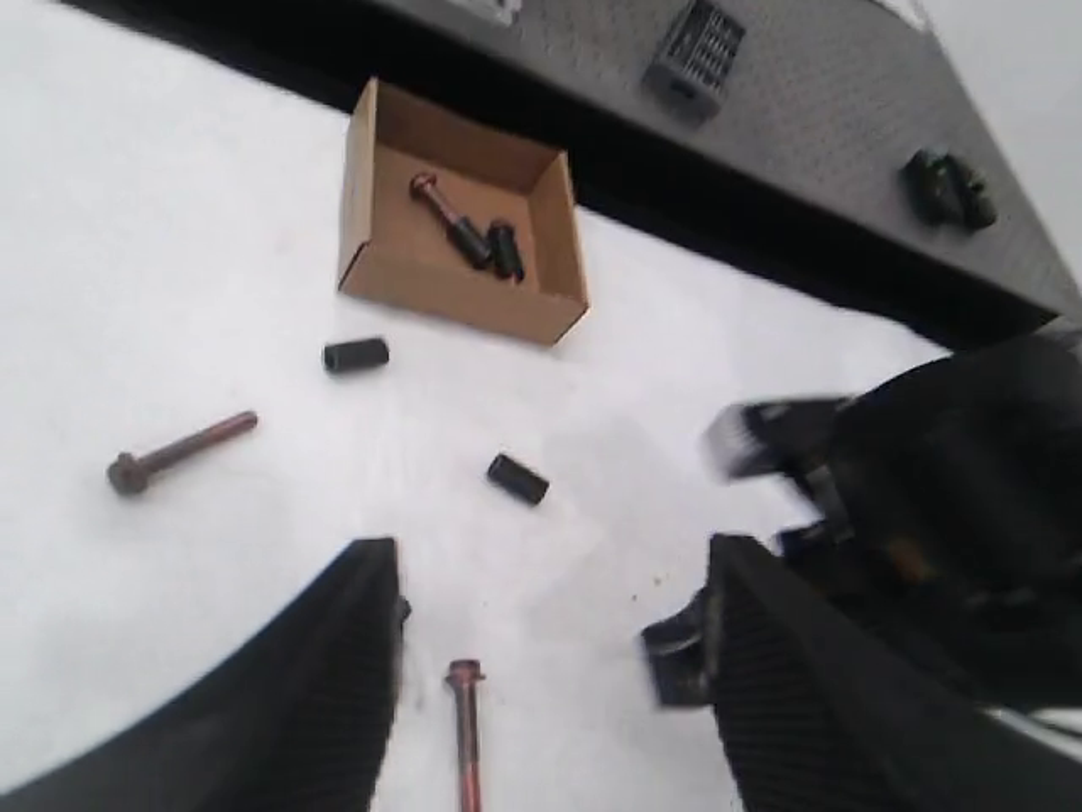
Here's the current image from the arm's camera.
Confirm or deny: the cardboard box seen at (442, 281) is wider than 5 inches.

Yes

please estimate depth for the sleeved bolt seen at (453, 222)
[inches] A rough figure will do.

22

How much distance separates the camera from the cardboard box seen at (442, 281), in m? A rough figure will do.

0.49

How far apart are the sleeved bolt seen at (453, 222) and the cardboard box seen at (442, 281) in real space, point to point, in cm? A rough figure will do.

8

